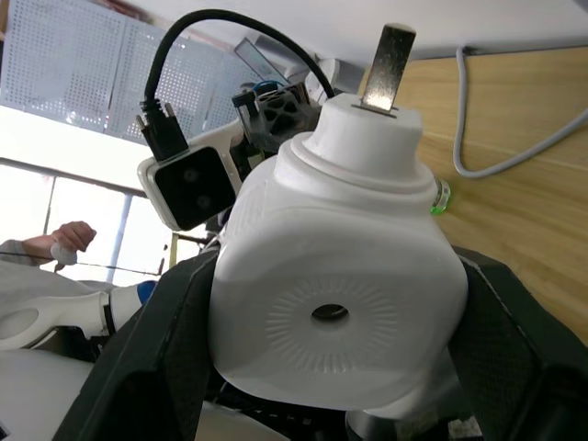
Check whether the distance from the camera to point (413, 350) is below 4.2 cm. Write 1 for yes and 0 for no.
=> 0
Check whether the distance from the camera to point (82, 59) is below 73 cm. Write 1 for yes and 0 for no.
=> 0
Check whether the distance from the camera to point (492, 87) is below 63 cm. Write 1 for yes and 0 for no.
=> 1
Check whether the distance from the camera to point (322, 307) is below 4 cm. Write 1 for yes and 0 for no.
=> 0
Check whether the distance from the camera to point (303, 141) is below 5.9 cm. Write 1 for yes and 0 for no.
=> 0
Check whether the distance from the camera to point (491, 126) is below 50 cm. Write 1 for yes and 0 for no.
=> 1
